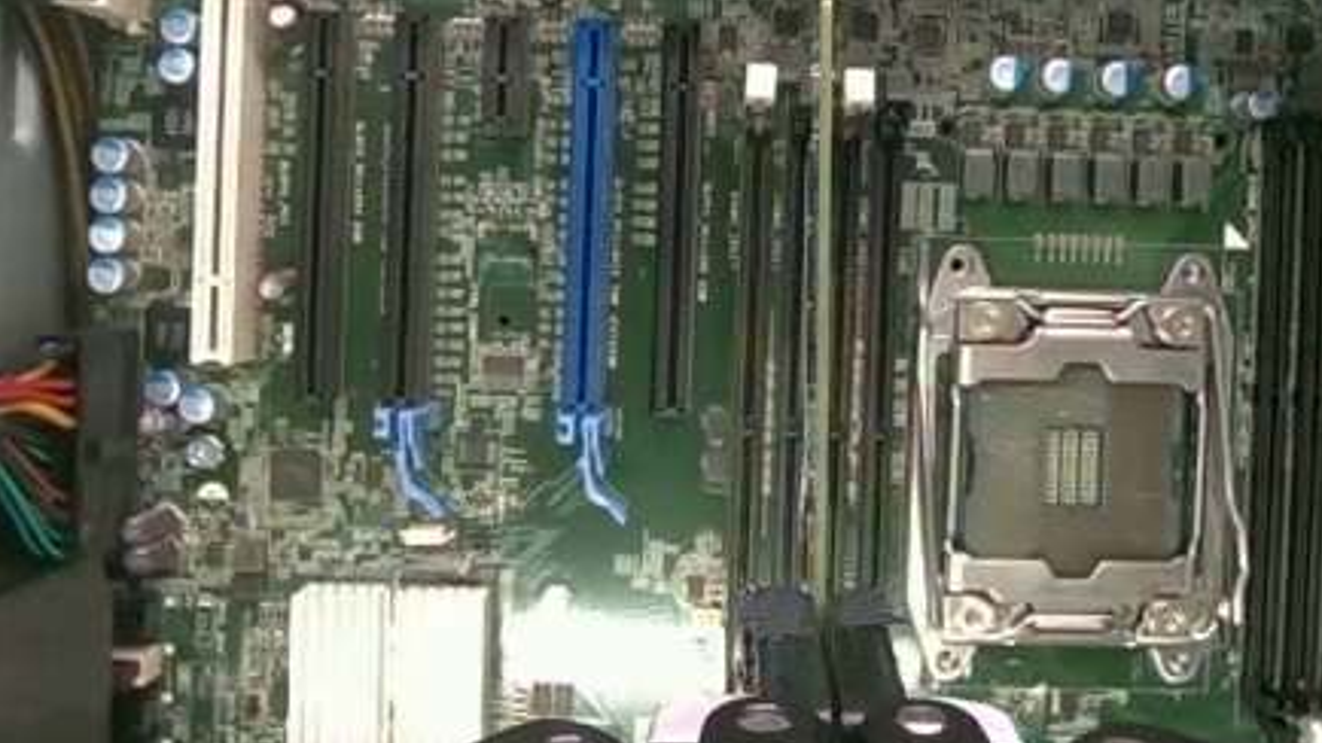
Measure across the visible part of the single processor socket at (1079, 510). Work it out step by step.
Actual size ≈ 8.3 cm
Edge pixels: (1078, 639), (1082, 289)
Size in the image = √((1082 − 1078)² + (639 − 289)²) = 350 px
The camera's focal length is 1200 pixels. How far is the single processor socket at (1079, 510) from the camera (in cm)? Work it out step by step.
Distance = focal length × actual size / size in the image = 1200 × 8.3 / 350 = 28.5 cm
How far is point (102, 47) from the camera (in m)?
0.277
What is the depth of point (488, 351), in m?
0.282
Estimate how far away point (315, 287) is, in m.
0.274
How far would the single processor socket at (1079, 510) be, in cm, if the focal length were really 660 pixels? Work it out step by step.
Distance = focal length × actual size / size in the image = 660 × 8.3 / 350 = 15.7 cm
